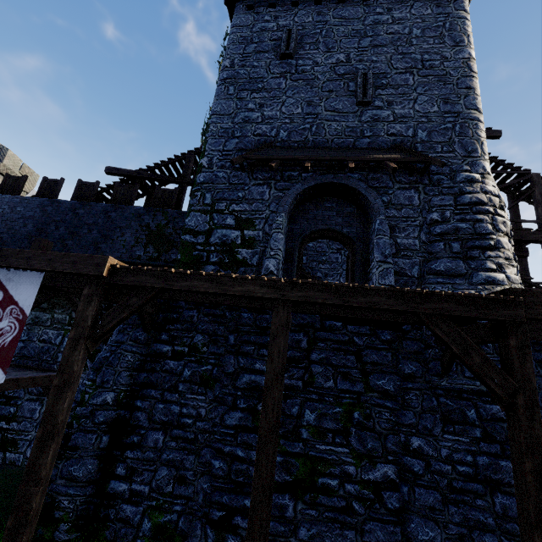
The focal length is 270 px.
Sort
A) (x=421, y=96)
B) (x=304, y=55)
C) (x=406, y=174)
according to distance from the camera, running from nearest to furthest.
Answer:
1. (x=406, y=174)
2. (x=421, y=96)
3. (x=304, y=55)

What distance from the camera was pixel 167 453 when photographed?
625 centimetres

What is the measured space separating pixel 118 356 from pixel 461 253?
9.75 m

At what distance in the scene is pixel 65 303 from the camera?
1132 cm

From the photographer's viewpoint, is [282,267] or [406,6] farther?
[406,6]

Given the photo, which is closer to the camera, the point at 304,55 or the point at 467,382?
the point at 467,382

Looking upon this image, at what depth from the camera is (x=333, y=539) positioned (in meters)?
5.39

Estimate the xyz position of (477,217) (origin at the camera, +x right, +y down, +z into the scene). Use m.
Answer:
(5.92, -1.54, 7.79)

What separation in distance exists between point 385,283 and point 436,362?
7.50ft

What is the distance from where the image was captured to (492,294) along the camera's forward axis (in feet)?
16.8

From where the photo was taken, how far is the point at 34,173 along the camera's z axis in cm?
2281

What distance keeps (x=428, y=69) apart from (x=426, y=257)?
7.39 meters

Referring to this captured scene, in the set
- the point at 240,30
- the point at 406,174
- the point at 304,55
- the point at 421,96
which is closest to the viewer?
the point at 406,174

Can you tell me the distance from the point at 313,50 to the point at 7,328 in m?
13.6

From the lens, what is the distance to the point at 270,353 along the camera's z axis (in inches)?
192

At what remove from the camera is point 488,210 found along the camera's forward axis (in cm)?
785

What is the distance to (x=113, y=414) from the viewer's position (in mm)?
6570

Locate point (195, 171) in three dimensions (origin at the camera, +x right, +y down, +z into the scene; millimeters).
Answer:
(-4447, -5838, 15898)

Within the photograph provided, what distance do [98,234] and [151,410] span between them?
833 centimetres

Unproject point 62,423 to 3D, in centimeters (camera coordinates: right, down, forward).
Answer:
(-387, 282, 502)

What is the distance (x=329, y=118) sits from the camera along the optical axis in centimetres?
982

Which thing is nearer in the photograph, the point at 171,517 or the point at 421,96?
the point at 171,517

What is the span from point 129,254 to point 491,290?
1240 cm
